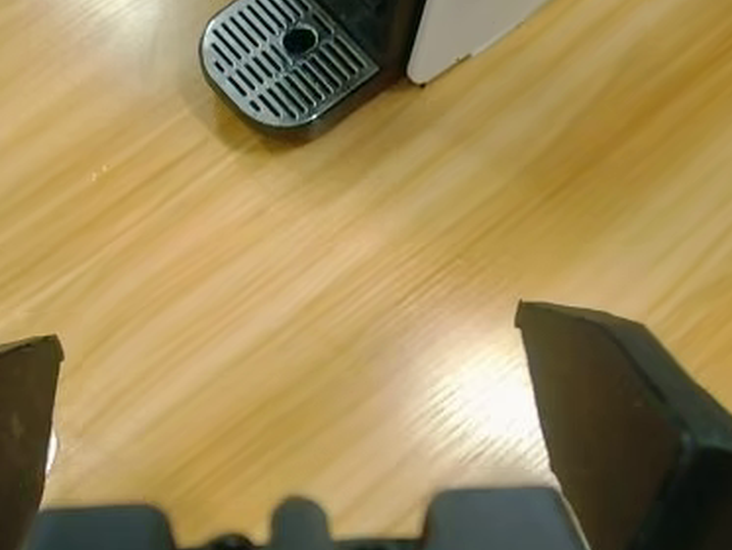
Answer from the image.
### Estimate the camera's range to the spot at pixel [403, 336]. (Unit: centimeters)
Approx. 32 cm

### Compare the spot at pixel [705, 81] with the spot at pixel [297, 277]: which one is closer to the camera?
The spot at pixel [297, 277]

### The spot at pixel [503, 97] closer than 80 cm to the lens? (Y/N)
Y

